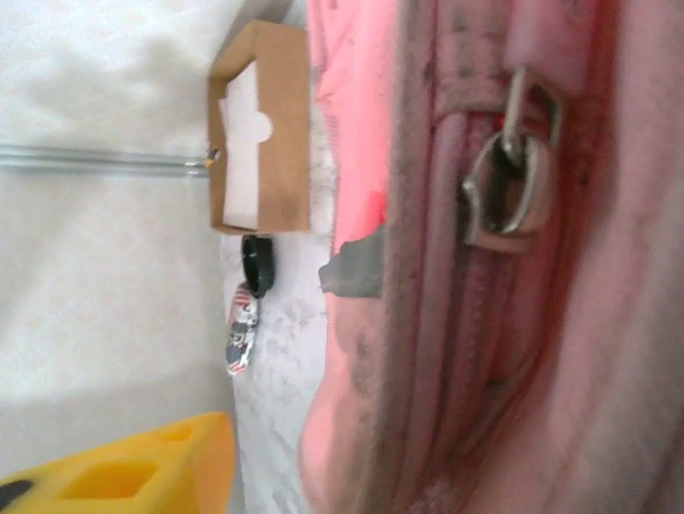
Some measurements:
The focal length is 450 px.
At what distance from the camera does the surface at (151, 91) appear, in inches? 25.4 inches.
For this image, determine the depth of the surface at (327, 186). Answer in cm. 45.0 centimeters.
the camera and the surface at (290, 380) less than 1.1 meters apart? Yes.
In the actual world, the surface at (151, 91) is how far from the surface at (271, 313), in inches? 14.3 inches.
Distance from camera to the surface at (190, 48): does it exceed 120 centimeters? No.
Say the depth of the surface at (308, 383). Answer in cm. 50.8 centimeters.
